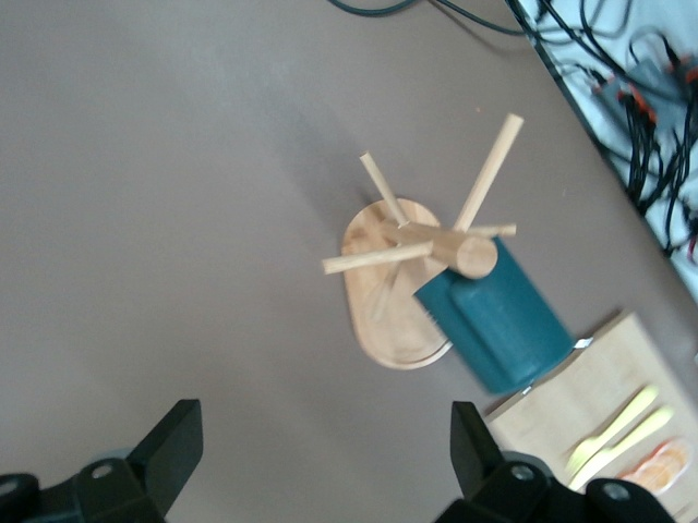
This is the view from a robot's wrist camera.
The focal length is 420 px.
**Question:** I'm wondering how far pixel <24, 35> is from pixel <388, 221>. Use cm. No need to be exact. Leave out the unit.
**Answer:** 44

**Question:** Next, the distance between pixel <478, 330> and pixel <134, 220>. Use cm. No need to be exact. Leave out the unit.
**Answer:** 41

**Question:** Of pixel <134, 220> and pixel <478, 330>, which lies nearer to the camera?
**Answer:** pixel <478, 330>

**Question:** How far is pixel <414, 477> from me, looking through this camera? Use cm. No need to be exact. Leave out the unit.
**Answer:** 58

**Question:** Compare the depth of pixel <101, 183> and pixel <449, 289>; which is closer to the camera?
**Answer:** pixel <449, 289>

**Question:** Any idea how far pixel <101, 183> is from pixel <414, 477>? Use cm. No need to be exact. Leave out the unit.
**Answer:** 55

**Question:** So how far away from us is pixel <388, 221> in this picture? Use cm. No need to be exact. Leave out the unit.
**Answer:** 48

